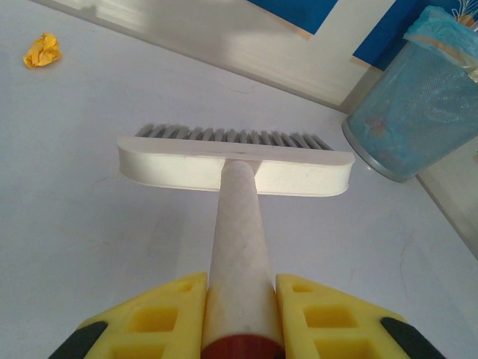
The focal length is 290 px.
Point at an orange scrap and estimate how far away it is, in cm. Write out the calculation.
Location: (42, 51)
Endpoints: (23, 58), (57, 43)
Span in pixels = sqrt((57 - 23)**2 + (58 - 43)**2) = 37 px
Real span ~ 4.6 cm
Distance = focal length * real span / span in pixels = 290 * 4.6 / 37 = 36.1 cm
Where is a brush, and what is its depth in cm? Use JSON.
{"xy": [235, 160], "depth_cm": 17.3}
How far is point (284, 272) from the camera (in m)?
0.36
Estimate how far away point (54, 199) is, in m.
0.27
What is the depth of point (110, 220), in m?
0.28
